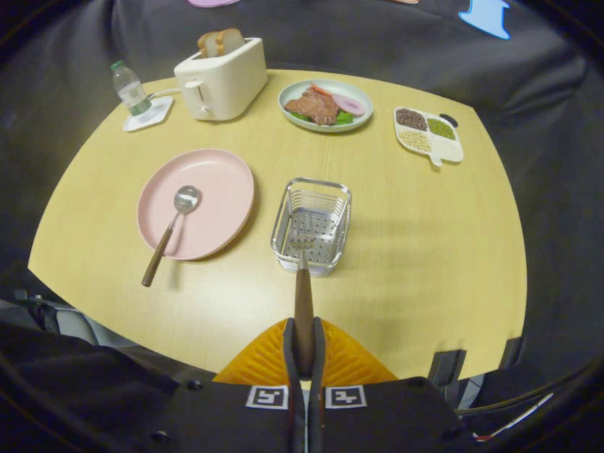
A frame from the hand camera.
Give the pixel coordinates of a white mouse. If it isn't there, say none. none
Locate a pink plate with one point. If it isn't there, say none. (221, 186)
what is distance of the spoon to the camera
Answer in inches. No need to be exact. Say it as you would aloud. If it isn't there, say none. Thirteen inches
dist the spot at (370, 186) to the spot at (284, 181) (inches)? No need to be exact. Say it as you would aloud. Six inches
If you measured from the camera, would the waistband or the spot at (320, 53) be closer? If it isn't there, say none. none
